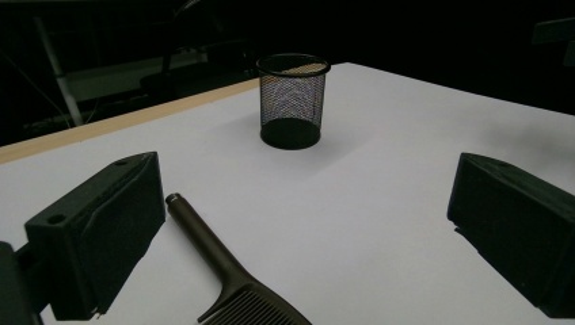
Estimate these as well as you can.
Query: Under the convention that brightness falls off with distance from the lens in a depth image, which object shows up more dimly, the cup at (288, 98) or the comb at (248, 304)?
Result: the cup
Query: Suppose the photo is turned upside down. Does the comb at (248, 304) end up nearer the top than the cup at (288, 98)?
Result: yes
